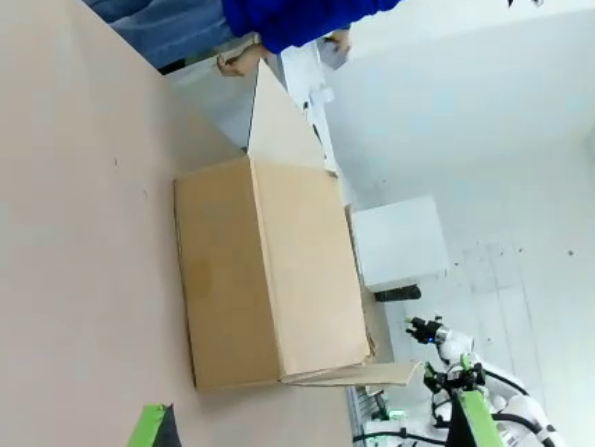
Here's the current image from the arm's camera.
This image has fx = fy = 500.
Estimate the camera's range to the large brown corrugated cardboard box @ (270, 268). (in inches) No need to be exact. Around 20 in.
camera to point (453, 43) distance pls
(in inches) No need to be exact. It's about 82 in away.
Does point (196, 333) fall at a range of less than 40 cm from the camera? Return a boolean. false
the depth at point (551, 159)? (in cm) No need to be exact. That's 343 cm.
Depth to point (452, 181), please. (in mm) 3678 mm or so.
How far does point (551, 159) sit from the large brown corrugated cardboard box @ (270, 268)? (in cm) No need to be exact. Estimated: 353 cm.
